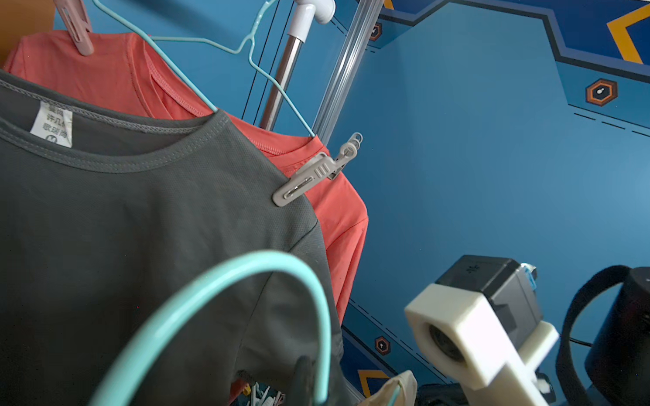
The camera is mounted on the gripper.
Question: Give me the range from the camera to the point at (406, 11).
Answer: 72.0 centimeters, roughly.

Question: From this vantage point, how far off is the point at (437, 10)?
Answer: Somewhere near 68.2 centimeters.

Question: The point at (215, 227) nearer to the lens than the point at (508, 100)?
Answer: yes

Question: Find the depth of the point at (466, 293).
Answer: I'd estimate 12.3 centimeters.

Question: What distance separates the point at (215, 227) from the point at (406, 11)?
Answer: Estimated: 72.4 centimeters.

Question: Depth of the point at (55, 132) from the viewer?
Answer: Its depth is about 21.2 centimeters.

Question: Judging from the image, how far is the point at (466, 293) from the point at (437, 10)?
Answer: That's roughly 74.6 centimeters.

